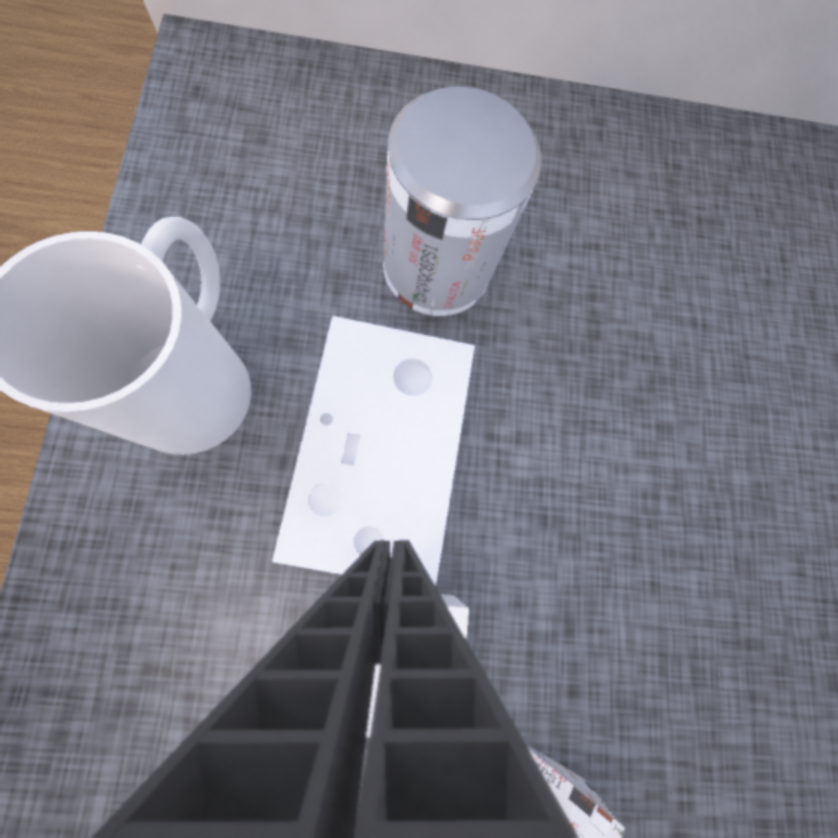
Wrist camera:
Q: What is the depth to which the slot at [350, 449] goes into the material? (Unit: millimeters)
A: About 4 millimetres.
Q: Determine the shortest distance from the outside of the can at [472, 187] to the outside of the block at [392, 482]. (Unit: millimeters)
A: About 23 millimetres.
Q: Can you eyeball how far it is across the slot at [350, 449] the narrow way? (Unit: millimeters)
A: About 8 millimetres.
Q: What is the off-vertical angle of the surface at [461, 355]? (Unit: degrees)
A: About 90°.
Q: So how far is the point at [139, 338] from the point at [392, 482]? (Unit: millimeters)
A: About 171 millimetres.
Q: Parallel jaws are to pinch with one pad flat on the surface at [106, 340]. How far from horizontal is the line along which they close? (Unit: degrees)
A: About 0°.
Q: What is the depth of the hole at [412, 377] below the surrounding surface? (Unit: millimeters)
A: About 8 millimetres.
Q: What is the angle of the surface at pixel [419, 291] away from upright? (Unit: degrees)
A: About 0°.
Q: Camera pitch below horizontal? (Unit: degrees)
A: About 76°.
